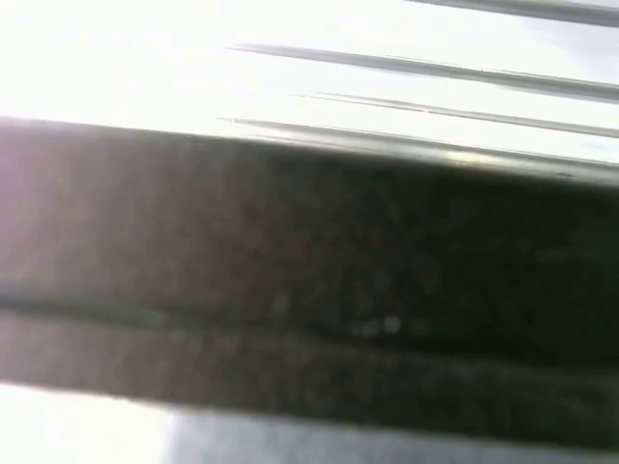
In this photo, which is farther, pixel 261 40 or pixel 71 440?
pixel 261 40

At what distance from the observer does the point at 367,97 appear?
0.19 m

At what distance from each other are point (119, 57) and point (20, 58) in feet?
0.16

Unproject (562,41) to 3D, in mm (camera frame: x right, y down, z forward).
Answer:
(130, -99, 193)

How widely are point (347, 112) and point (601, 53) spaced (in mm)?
132

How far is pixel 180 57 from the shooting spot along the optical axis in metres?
0.19

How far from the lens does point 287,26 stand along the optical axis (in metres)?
0.19

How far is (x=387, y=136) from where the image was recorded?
19.2 cm

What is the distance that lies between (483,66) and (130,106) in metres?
0.18

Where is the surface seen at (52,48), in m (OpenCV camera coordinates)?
(-0.129, -0.095, 0.192)

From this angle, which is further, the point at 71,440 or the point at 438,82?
the point at 438,82

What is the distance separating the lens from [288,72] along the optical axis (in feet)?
0.63

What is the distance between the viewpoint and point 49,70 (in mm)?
192

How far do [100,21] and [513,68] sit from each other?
0.690 ft

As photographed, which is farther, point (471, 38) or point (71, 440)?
point (471, 38)

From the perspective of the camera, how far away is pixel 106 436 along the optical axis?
157 mm

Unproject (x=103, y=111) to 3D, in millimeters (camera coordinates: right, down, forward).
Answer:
(-103, -63, 192)

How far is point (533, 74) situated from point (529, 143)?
3.5cm

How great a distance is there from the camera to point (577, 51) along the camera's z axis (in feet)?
0.63

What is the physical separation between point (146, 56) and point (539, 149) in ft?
0.67

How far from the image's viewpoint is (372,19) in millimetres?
192
